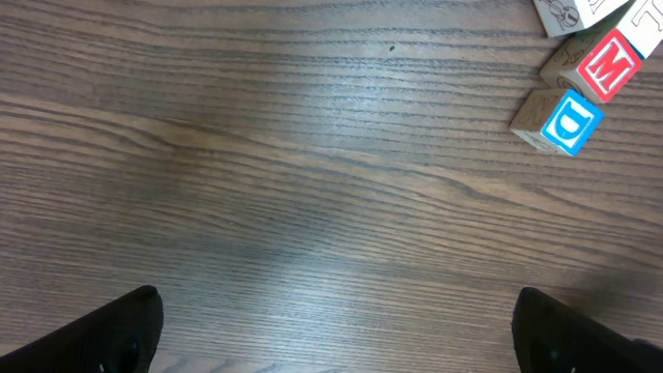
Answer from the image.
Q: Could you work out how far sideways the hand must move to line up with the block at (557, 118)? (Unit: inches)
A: 5.1 to the right
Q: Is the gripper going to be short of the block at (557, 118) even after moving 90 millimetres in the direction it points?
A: yes
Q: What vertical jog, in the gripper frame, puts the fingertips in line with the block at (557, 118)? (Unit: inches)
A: 0.9 up
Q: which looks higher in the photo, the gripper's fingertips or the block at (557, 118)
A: the block at (557, 118)
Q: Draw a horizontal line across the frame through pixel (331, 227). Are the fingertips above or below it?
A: below
